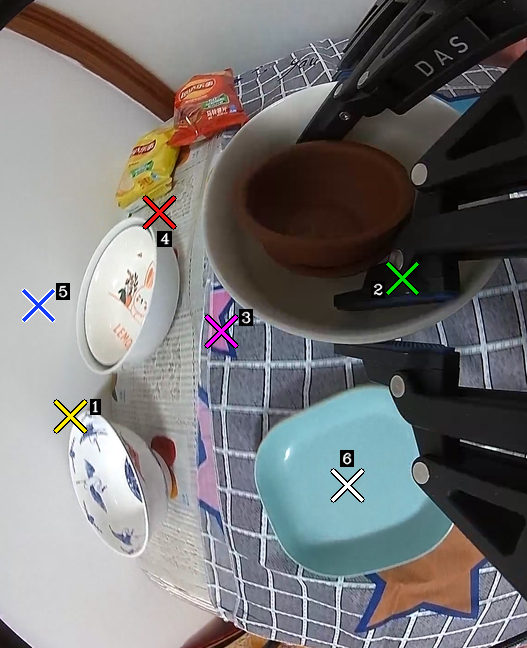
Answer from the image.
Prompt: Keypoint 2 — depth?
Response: 2.9 inches

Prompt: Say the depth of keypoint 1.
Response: 12.5 inches

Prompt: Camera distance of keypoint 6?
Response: 7.4 inches

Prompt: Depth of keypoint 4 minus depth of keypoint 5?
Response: 3.7 inches

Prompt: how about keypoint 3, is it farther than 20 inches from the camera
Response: No

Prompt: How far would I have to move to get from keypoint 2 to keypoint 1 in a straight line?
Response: 16.7 inches

